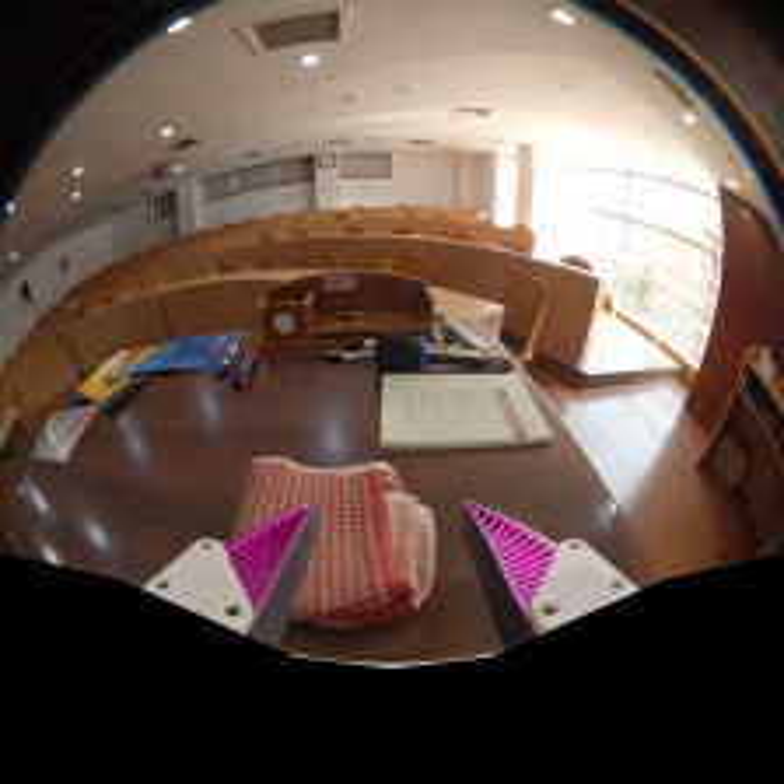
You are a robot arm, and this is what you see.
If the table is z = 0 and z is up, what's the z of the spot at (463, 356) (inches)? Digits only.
1.1
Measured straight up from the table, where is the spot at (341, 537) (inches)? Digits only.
1.0
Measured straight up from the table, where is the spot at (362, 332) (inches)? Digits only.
1.0
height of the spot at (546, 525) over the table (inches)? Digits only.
0.0
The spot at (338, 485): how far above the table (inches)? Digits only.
1.0
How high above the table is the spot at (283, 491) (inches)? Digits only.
1.6
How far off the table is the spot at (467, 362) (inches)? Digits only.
0.6
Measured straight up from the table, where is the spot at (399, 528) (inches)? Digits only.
1.5
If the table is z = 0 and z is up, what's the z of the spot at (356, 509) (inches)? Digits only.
0.9
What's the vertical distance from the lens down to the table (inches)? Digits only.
11.7
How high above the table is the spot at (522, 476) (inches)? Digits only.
0.0
